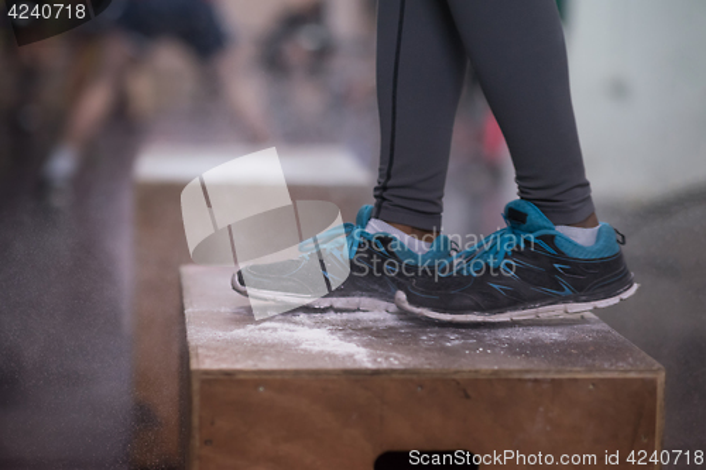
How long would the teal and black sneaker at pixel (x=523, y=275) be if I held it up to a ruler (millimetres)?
269 millimeters
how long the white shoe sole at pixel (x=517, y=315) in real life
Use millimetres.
274 millimeters
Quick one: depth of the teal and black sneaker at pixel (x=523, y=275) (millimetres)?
1195 millimeters
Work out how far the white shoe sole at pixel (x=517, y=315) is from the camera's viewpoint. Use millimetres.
1195 millimeters
